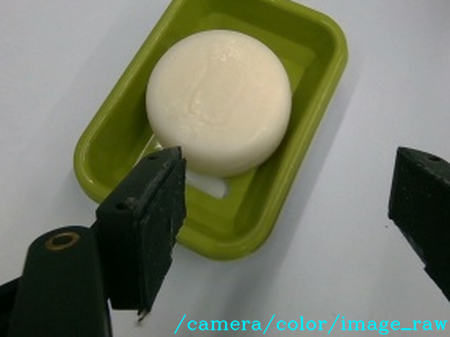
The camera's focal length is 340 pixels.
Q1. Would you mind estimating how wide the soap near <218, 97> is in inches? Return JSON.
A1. {"value_in": 2.5}

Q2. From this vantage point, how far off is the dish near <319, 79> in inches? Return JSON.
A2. {"value_in": 6.8}

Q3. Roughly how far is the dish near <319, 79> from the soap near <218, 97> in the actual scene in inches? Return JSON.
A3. {"value_in": 2.3}

